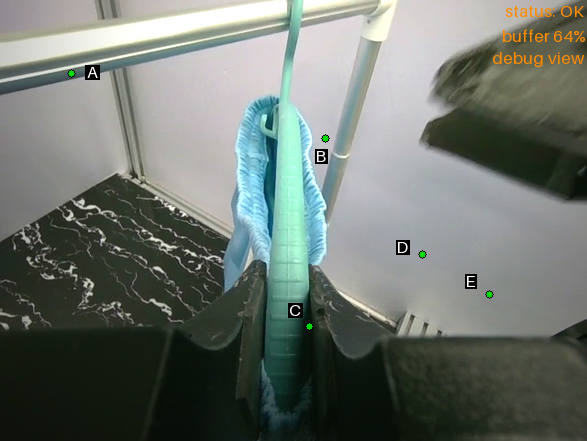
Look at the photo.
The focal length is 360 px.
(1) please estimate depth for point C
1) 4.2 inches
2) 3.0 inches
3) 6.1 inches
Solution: 1
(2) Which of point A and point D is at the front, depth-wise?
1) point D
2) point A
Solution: 2
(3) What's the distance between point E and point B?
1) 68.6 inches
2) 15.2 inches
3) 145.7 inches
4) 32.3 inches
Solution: 2
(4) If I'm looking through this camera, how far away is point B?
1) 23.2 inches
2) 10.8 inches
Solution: 1
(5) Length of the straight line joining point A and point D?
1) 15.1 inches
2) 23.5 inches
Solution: 2
